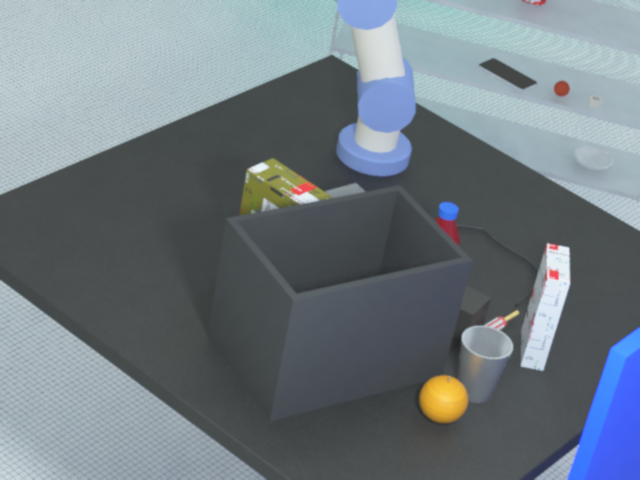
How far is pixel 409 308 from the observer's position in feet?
7.962

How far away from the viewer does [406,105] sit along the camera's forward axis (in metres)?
2.916

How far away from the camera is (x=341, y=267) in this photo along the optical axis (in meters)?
2.593

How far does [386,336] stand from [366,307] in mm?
81

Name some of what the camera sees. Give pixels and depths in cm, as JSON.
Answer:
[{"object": "box", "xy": [545, 306], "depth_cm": 254.4}]

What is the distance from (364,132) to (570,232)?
0.401m

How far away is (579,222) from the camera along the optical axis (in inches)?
117.17

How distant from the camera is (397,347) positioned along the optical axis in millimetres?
2465

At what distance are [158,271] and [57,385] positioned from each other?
2.632 feet

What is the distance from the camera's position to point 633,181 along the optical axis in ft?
14.294

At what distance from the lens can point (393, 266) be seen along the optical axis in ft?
8.547

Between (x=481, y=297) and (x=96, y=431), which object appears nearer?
(x=481, y=297)

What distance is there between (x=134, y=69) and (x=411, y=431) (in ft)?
7.234

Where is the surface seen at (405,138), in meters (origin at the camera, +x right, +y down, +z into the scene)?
(0.154, -0.183, 3.045)

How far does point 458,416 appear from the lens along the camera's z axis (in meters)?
2.449

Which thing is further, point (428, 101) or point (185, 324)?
point (428, 101)

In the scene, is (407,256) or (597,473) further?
(407,256)

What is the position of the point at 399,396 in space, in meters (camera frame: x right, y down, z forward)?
(0.118, 0.232, 2.507)
